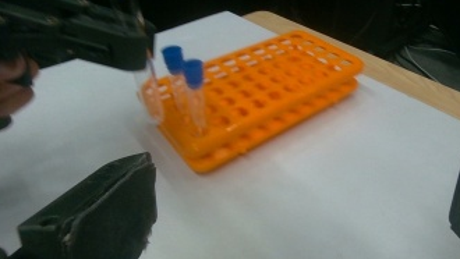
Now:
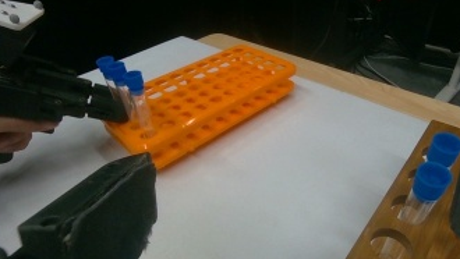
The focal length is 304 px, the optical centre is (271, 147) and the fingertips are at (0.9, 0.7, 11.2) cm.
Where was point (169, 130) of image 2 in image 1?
[223, 128]
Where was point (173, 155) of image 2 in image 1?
[223, 156]
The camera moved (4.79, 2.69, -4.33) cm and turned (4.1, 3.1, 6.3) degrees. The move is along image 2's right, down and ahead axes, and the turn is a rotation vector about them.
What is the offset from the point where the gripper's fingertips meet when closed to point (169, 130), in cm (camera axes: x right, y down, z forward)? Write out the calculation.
Match in image 1: (223, 128)
Lens distortion: small
Without the rotation = (223, 128) rotated by (-4.1, -3.1, -6.3) degrees = (205, 156)
Disparity in x = 205 − 169 = 36 px
Pixels from centre = 205 − 271 = -66 px
Depth = (focal length × move right − pixels from centre × move ahead) ÷ disparity = (304 × 4.79 − (-66) × (-4.33)) ÷ 36 = (1456.16 − 285.78) ÷ 36 = 1170.38 ÷ 36 = 32.5 cm
Right of the camera = (x − centre x) × depth ÷ focal length = (169 − 271) × 32.5 ÷ 304 = -10.9 cm
Down from the camera = (y − centre y) × depth ÷ focal length = (130 − 147) × 32.5 ÷ 304 = -1.8 cm
From the fingertips = (right, down, depth) − fingertips = (-10.9, -1.8, 32.5) − (0.9, 0.7, 11.2) = (-11.8, -2.5, 21.3) cm
Between the fingers? no
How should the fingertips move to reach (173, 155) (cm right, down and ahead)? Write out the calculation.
Match in image 1: (223, 156)
Lens distortion: small
Without the rotation = (223, 156) rotated by (-4.1, -3.1, -6.3) degrees = (208, 184)
Disparity in x = 208 − 173 = 35 px
Pixels from centre = 208 − 271 = -63 px
Depth = (focal length × move right − pixels from centre × move ahead) ÷ disparity = (304 × 4.79 − (-63) × (-4.33)) ÷ 35 = (1456.16 − 272.79) ÷ 35 = 1183.37 ÷ 35 = 33.8 cm
Right of the camera = (x − centre x) × depth ÷ focal length = (173 − 271) × 33.8 ÷ 304 = -10.9 cm
Down from the camera = (y − centre y) × depth ÷ focal length = (155 − 147) × 33.8 ÷ 304 = 0.9 cm
From the fingertips = (right, down, depth) − fingertips = (-10.9, 0.9, 33.8) − (0.9, 0.7, 11.2) = (-11.8, 0.2, 22.6) cm
Between the fingers? no
